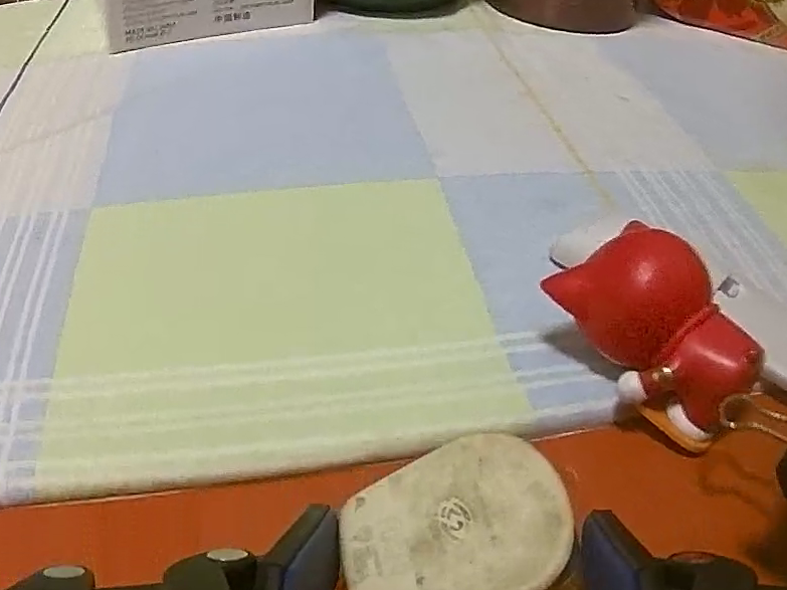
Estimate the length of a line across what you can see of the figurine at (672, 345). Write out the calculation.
Real size: about 6.9 cm
Edge pixels: (602, 245), (729, 426)
Size in the image = sqrt((729 - 602)^2 + (426 - 245)^2) = 221 px
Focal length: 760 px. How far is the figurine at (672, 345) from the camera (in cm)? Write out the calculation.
Distance = focal length * real size / size in the image = 760 * 6.9 / 221 = 23.7 cm
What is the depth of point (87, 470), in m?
0.19
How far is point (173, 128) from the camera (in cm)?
32.9
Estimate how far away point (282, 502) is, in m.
0.20
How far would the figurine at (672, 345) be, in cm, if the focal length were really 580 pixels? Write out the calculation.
Distance = focal length * real size / size in the image = 580 * 6.9 / 221 = 18.1 cm
